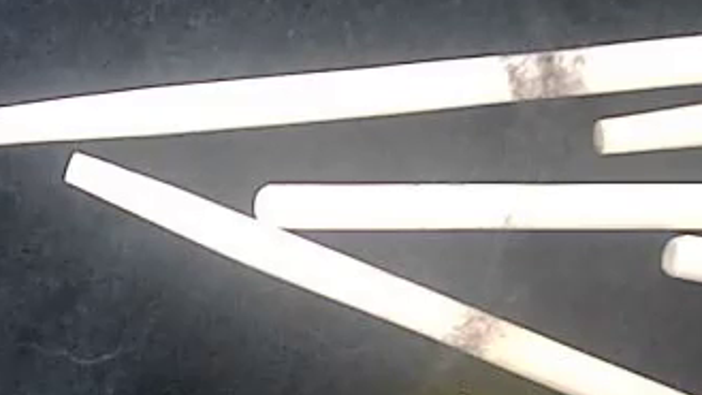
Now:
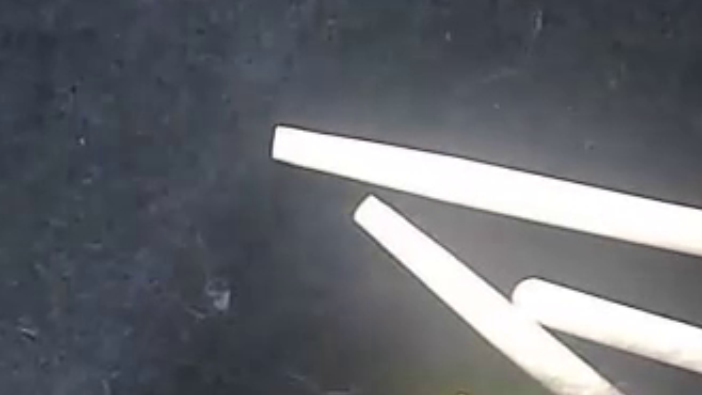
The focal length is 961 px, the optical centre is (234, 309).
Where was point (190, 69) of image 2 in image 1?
out of view
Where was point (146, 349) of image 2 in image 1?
out of view
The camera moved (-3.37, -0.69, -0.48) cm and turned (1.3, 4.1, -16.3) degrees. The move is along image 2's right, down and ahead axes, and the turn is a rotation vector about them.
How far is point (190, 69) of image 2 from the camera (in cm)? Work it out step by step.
Same point in image 1: out of view, so can't triangulate
Depth by eye ≈ 11.0 cm
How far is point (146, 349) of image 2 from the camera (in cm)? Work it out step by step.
Same point in image 1: out of view, so can't triangulate
Depth by eye ≈ 11.0 cm
